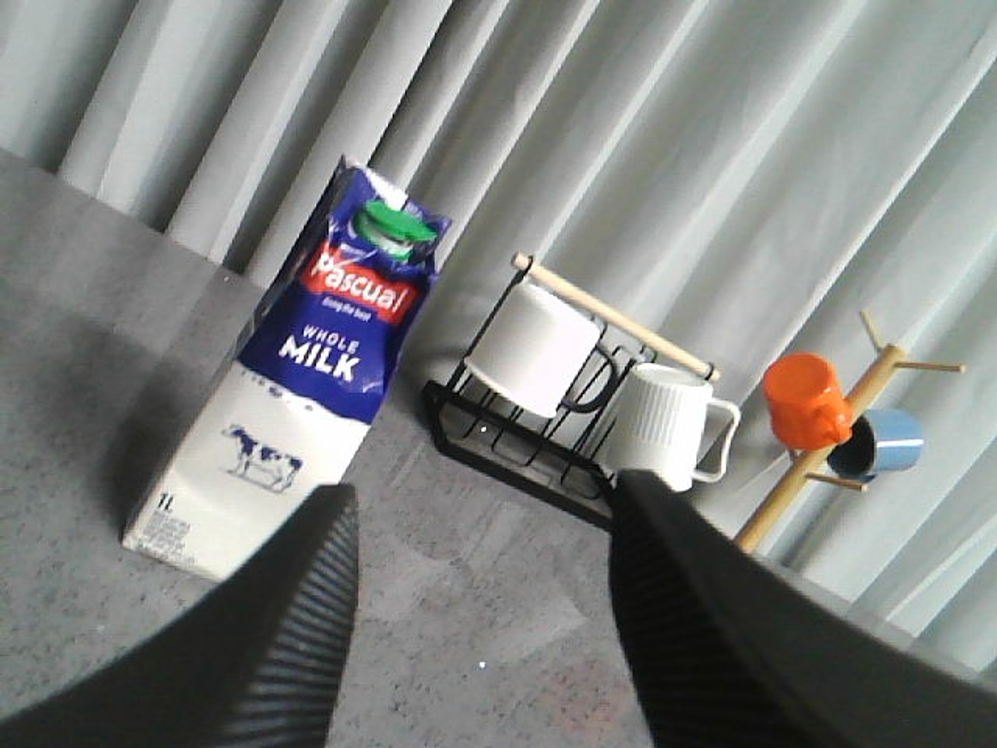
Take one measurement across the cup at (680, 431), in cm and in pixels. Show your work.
Real size ≈ 10.5 cm
Edges: (619, 413), (730, 446)
Size in the image = √((730 - 619)² + (446 - 413)²) = 116 px
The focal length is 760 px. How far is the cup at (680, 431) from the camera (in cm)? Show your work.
Depth = focal length · real size / size in the image = 760 · 10.5 / 116 = 68.8 cm
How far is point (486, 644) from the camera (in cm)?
45.3
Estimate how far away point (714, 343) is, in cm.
87.9
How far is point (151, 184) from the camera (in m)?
0.743
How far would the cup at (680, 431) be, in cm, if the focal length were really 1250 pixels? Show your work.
Depth = focal length · real size / size in the image = 1250 · 10.5 / 116 = 113.1 cm
